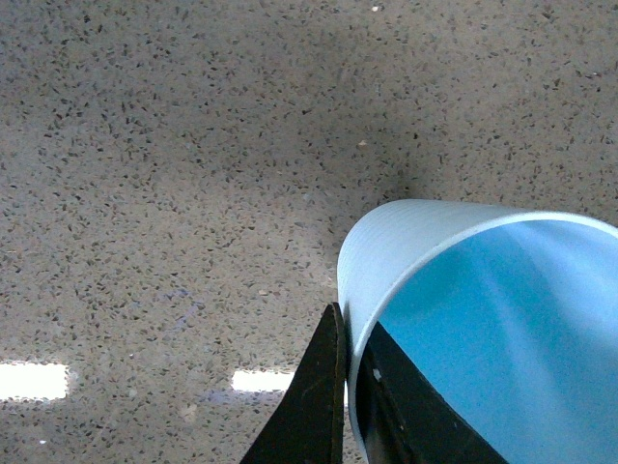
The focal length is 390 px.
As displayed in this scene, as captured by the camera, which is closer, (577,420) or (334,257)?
(577,420)

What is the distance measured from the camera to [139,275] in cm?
17.6

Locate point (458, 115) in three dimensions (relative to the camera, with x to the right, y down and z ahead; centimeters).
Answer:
(7.2, -5.9, 18.5)

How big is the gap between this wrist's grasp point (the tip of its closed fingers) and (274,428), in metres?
0.044

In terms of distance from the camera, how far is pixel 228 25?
0.168 metres

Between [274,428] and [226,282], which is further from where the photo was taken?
[226,282]

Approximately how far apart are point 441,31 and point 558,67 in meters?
0.063

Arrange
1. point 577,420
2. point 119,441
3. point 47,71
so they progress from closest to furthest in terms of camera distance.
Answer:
1. point 577,420
2. point 47,71
3. point 119,441

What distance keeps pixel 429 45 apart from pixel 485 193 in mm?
76

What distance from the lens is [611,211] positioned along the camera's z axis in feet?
0.657

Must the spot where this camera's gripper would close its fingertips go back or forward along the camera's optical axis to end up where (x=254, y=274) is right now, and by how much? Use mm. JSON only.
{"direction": "forward", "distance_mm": 81}

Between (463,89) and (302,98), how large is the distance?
78mm

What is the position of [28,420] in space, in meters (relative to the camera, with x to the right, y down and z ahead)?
(-0.130, 0.085, 0.178)

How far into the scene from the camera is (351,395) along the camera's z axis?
0.273ft

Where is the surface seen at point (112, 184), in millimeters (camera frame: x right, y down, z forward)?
(-87, -24, 169)

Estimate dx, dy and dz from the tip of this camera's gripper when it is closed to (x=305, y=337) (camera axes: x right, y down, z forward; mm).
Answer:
(-10, 28, 88)

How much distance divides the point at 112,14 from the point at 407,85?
0.133 meters

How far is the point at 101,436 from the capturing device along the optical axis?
0.183 m

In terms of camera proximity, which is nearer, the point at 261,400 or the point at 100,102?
the point at 100,102

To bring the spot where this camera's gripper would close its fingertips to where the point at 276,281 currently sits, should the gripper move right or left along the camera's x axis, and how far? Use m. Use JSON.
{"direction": "left", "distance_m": 0.024}

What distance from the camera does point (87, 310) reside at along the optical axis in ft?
0.573

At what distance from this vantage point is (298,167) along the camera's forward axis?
0.179 metres

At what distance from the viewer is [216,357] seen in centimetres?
18.5

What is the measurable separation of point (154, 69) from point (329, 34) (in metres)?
0.079

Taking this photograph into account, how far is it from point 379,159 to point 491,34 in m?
0.081

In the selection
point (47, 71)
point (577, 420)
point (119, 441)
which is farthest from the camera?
point (119, 441)

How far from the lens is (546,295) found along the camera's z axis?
121 mm
